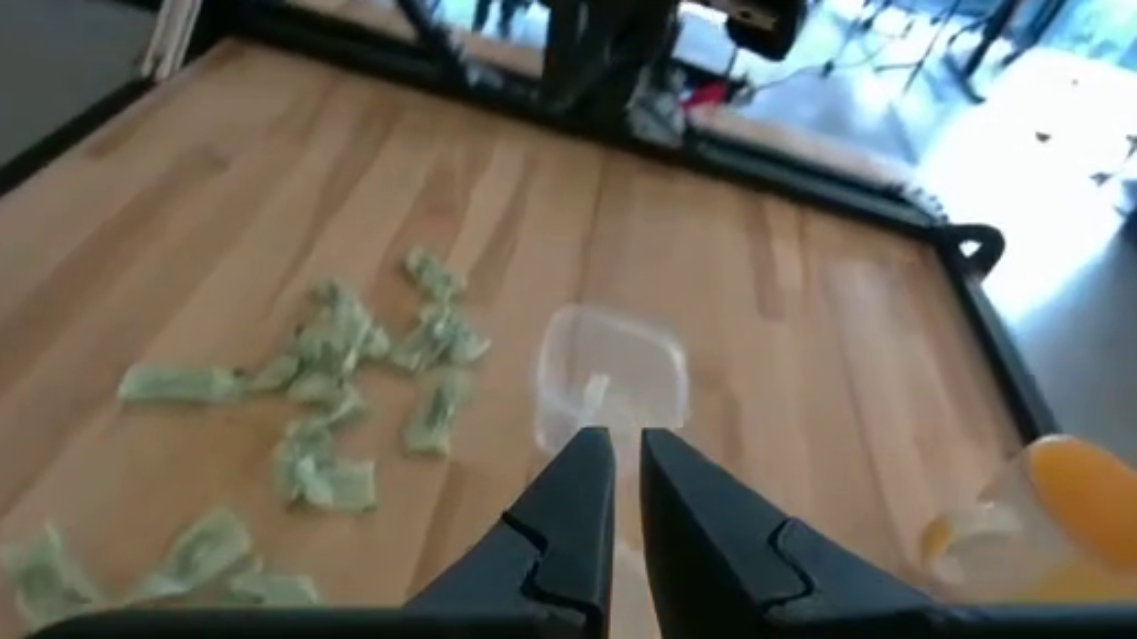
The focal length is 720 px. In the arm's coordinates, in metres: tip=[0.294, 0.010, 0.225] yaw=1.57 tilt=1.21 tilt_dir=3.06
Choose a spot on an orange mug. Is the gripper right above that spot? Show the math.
Orange mug: at (1074, 534)
Where the gripper would land: below the image
Error right in the image ~ 0.254 m
Error up in the image ~ 0.118 m
Image right, in the arm's axes = (cos(yaw), sin(yaw)) = (cos(1.57), sin(1.57)) = (0.001, 1.000)
Image up, in the arm's axes = (-sin(yaw), cos(yaw)) = (-1.000, 0.001)
Move = error right * image right + error up * image up = 0.254 * (0.001, 1.000) + 0.118 * (-1.000, 0.001) = (-0.118, 0.254) m
Goal = tip + move = (0.294, 0.010) + (-0.118, 0.254) = (0.176, 0.264) m
Distance to move = sqrt((-0.118)**2 + 0.254**2) = 0.280 m
Lined up (within 0.02 m)? 0.280 >= 0.02, so no
